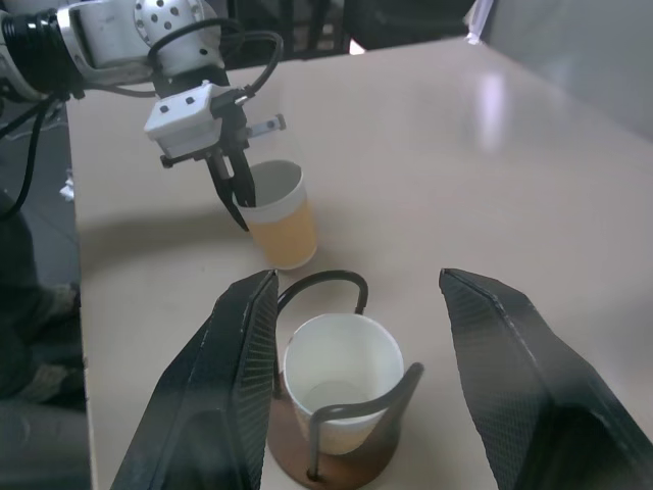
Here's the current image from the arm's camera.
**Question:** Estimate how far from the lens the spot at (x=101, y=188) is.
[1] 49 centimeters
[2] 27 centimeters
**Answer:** [1] 49 centimeters

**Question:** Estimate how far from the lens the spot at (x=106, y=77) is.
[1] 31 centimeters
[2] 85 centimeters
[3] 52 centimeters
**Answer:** [1] 31 centimeters

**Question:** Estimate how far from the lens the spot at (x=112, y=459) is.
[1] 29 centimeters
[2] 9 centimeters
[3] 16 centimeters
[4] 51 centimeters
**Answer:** [1] 29 centimeters

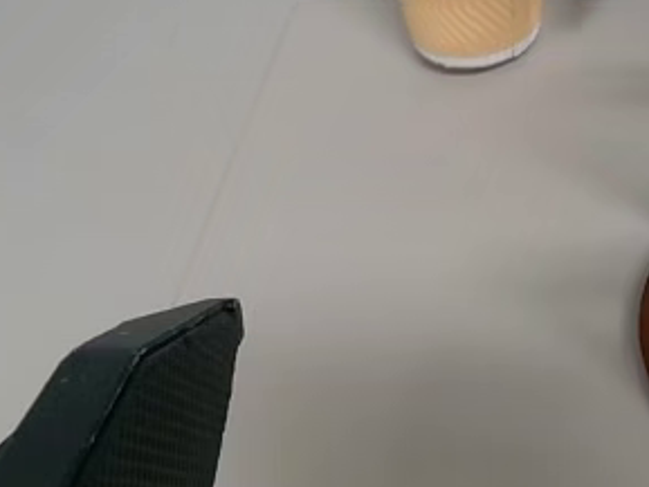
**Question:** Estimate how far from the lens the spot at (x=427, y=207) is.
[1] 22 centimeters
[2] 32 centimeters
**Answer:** [2] 32 centimeters

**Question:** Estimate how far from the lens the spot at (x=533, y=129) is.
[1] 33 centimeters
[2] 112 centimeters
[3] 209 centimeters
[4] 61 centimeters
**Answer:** [1] 33 centimeters

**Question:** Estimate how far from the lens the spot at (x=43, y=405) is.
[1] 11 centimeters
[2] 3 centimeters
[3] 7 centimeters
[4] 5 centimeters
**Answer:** [3] 7 centimeters

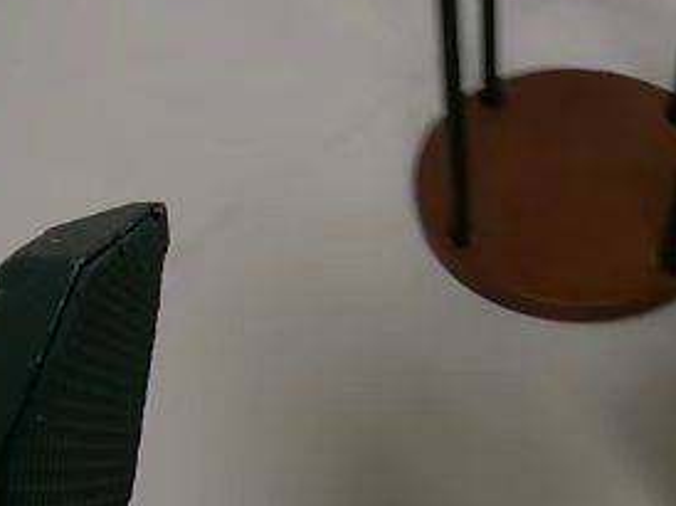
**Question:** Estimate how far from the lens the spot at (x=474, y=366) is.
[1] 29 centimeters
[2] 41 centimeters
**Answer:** [1] 29 centimeters

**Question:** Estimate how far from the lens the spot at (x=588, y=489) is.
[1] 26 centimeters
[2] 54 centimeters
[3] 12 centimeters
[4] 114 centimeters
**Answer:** [1] 26 centimeters

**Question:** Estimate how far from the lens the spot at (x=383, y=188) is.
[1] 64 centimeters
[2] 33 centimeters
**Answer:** [2] 33 centimeters

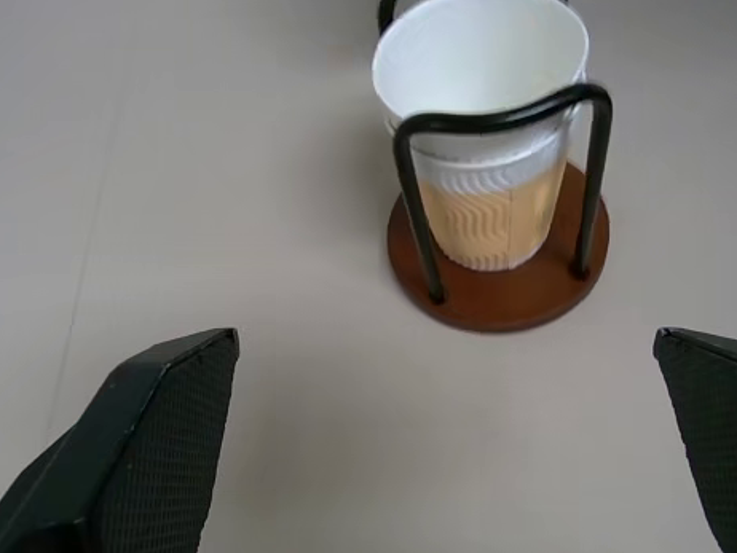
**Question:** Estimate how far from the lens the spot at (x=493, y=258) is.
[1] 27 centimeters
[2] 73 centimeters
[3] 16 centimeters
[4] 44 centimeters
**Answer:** [1] 27 centimeters

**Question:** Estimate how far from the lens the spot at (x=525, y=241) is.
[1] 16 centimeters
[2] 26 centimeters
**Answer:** [2] 26 centimeters

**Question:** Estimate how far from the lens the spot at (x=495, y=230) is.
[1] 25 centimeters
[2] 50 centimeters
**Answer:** [1] 25 centimeters

